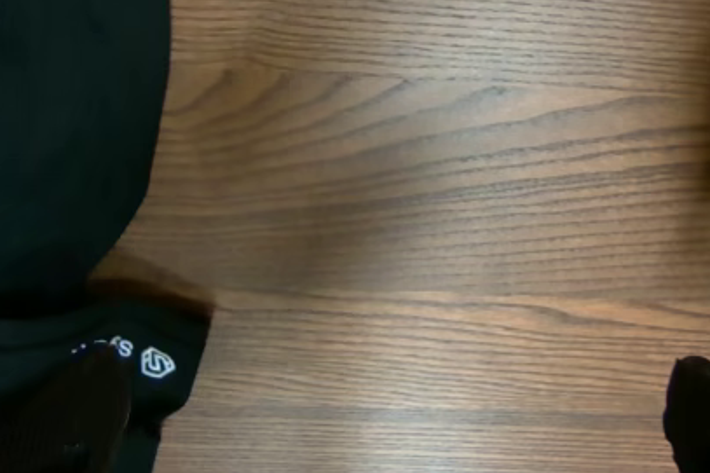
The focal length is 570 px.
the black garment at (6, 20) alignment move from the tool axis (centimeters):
left: 19.8 / up: 1.9
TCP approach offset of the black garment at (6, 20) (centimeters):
21.5
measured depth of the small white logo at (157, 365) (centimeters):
31.0
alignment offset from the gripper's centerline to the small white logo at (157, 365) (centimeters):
left: 13.4 / down: 15.8
